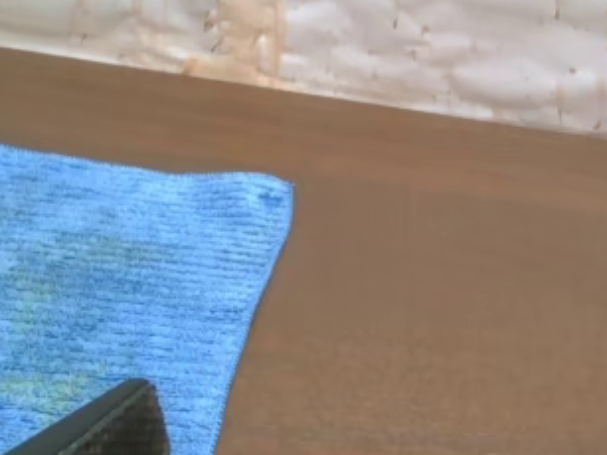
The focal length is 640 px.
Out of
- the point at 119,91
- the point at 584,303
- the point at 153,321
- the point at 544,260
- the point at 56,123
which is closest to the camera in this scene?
the point at 153,321

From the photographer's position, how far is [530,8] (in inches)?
21.26

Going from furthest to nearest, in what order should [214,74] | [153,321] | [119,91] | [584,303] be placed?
[214,74] → [119,91] → [584,303] → [153,321]

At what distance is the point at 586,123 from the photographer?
1.927ft

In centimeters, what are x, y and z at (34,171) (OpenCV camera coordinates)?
(-17.1, -3.8, 44.9)

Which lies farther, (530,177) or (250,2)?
(250,2)

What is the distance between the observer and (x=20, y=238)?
393 mm

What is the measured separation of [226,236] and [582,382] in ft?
0.74

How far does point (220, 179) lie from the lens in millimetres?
454

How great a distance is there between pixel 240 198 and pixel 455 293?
15.4cm

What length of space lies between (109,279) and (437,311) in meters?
0.18

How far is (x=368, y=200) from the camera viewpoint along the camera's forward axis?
46.3 cm

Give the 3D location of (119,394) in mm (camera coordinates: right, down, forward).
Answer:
(-25, 23, 98)

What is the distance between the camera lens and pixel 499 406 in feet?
1.04

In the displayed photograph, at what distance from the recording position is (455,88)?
23.15 inches

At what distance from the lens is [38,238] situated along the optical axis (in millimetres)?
394

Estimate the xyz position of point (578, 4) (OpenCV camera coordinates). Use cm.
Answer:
(24.5, -19.9, 53.2)

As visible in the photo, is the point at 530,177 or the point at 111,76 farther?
the point at 111,76

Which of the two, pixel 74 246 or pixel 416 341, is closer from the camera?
pixel 416 341

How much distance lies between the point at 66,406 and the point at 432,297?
0.646ft

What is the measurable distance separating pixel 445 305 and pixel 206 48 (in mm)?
352

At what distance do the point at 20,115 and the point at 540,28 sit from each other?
0.43 meters

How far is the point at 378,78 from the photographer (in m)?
0.59
